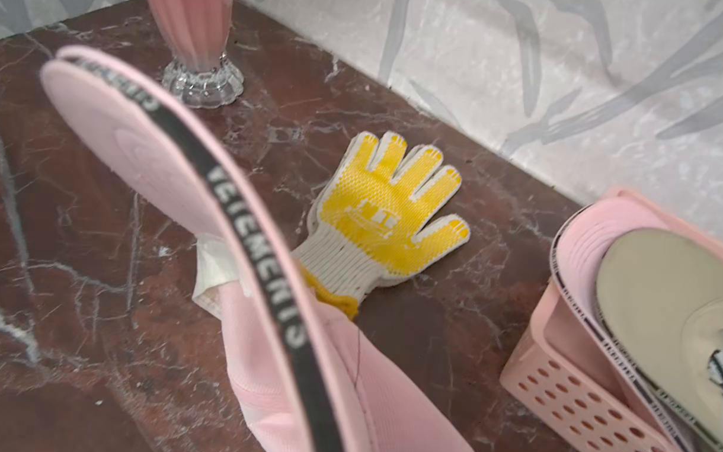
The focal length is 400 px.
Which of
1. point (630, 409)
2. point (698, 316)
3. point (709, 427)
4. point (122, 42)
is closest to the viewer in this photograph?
point (709, 427)

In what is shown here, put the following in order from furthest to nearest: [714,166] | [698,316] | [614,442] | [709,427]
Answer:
[714,166] > [698,316] > [614,442] > [709,427]

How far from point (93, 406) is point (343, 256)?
212 millimetres

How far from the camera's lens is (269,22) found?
2.024 ft

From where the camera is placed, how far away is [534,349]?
27.5cm

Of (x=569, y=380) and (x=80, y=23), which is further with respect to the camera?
(x=80, y=23)

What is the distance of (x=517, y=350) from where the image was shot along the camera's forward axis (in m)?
0.31

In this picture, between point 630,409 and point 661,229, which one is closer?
point 630,409

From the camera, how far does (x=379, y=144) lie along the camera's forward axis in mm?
468

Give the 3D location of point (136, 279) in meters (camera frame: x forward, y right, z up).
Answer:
(0.335, -0.189, -0.043)

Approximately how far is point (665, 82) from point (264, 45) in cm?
48.6

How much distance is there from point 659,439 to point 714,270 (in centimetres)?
16.2

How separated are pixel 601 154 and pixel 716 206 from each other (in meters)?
0.12

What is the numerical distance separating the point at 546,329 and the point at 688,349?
0.10 m

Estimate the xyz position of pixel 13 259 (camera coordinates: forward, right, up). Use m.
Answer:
(0.329, -0.286, -0.027)

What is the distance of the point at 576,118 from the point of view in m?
0.47

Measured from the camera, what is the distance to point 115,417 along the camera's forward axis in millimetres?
270

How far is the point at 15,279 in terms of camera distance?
319 millimetres

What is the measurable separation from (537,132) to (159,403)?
48.6cm

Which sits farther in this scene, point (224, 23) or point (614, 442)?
point (224, 23)

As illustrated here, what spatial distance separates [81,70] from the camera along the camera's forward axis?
0.221ft

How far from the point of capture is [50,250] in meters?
0.34

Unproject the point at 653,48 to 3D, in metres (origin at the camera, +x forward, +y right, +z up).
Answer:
(0.400, 0.287, 0.162)
